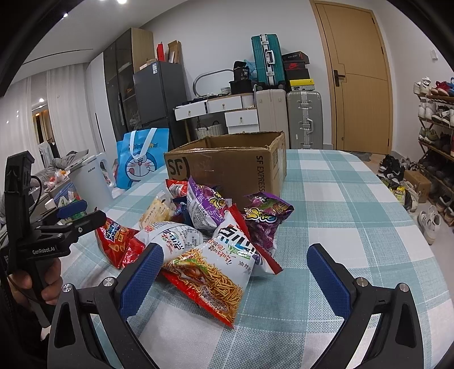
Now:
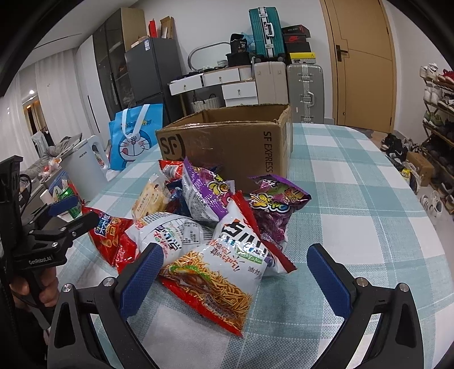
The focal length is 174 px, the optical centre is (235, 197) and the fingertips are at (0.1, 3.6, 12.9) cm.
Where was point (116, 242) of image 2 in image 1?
[123, 248]
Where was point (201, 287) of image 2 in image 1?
[199, 279]
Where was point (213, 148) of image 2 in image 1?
[214, 170]
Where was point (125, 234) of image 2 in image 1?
[134, 238]
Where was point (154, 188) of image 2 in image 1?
[161, 202]
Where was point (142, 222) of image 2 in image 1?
[151, 227]
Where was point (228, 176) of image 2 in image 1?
[226, 195]
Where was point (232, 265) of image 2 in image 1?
[225, 259]
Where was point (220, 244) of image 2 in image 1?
[216, 242]
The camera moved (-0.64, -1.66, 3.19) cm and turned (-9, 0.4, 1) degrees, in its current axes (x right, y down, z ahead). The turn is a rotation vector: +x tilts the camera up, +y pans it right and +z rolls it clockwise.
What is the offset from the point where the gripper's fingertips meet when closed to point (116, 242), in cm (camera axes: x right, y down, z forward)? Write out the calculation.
Same point in image 1: (123, 248)
Lens distortion: too large to triangulate
Depth by eye ≈ 19.2 cm
Right of the camera ≈ -16.2 cm
Down from the camera ≈ 6.2 cm
From the fingertips = (right, down, depth) − fingertips = (-16.2, 6.2, 19.2) − (0.1, 3.6, 12.9) = (-16.3, 2.6, 6.3) cm
Between the fingers? no
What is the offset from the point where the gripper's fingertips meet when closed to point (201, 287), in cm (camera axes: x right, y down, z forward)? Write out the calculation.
Same point in image 1: (199, 279)
Lens distortion: large, but it mostly cancels out here
Corrected for the turn = (199, 279) rotated by (9, -0.4, -1) degrees = (201, 248)
Shift in y = 248 − 287 = -39 px
Pixels from centre = 248 − 197 = 51 px
Depth = (focal length × move down − pixels from centre × move ahead) / shift = (174 × (-1.66) − 51 × 3.19) / (-39) = (-288.84 − 162.69) / (-39) = -451.53 / (-39) = 11.6 cm
Right of the camera ≈ -2.5 cm
Down from the camera ≈ 6.8 cm
From the fingertips = (right, down, depth) − fingertips = (-2.5, 6.8, 11.6) − (0.1, 3.6, 12.9) = (-2.6, 3.2, -1.3) cm
Between the fingers? no
